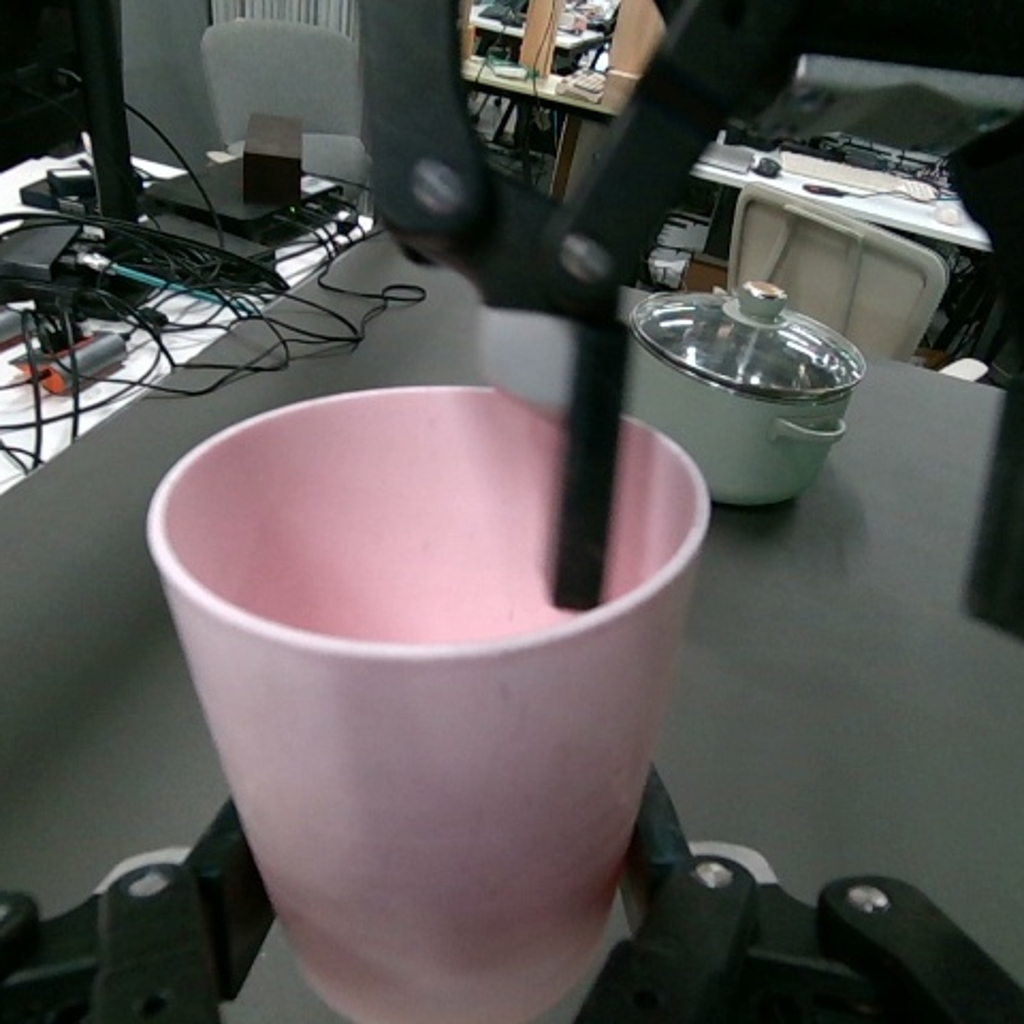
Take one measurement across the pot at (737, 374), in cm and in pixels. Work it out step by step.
True size ≈ 23.6 cm
Edge pixels: (636, 310), (827, 454)
Apparent size = √((827 - 636)² + (454 - 310)²) = 239 px
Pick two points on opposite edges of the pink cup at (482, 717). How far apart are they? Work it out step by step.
True size ≈ 5.9 cm
Edge pixels: (186, 653), (649, 754)
Apparent size = √((649 - 186)² + (754 - 653)²) = 474 px
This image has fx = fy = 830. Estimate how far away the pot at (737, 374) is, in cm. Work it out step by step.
Distance = focal length × true size / apparent size = 830 × 23.6 / 239 = 82.0 cm
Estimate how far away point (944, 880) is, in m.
0.536
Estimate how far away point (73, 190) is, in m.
1.172
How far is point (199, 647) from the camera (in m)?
0.093
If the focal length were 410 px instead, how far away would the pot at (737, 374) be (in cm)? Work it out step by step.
Distance = focal length × true size / apparent size = 410 × 23.6 / 239 = 40.5 cm
